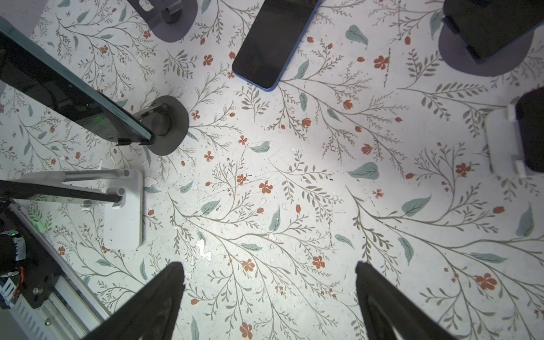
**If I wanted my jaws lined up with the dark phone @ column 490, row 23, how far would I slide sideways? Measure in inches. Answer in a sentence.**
My estimate is 7.6 inches to the right.

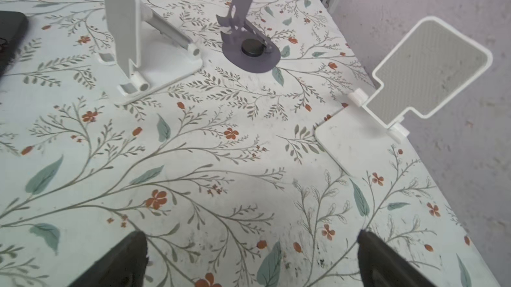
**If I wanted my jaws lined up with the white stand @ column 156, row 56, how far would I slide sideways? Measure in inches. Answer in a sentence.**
My estimate is 4.4 inches to the left.

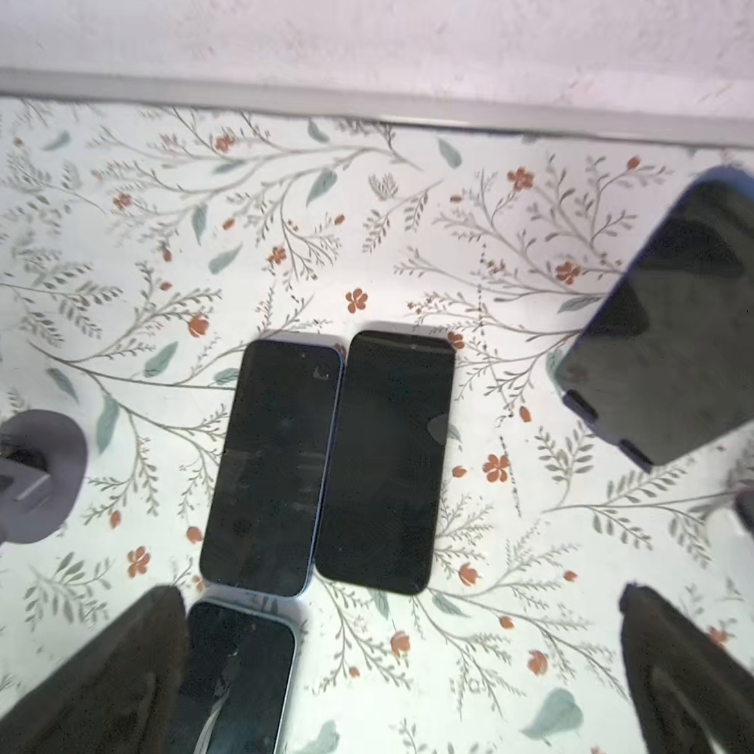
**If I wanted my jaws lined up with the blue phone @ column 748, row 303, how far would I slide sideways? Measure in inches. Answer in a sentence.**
My estimate is 4.6 inches to the right.

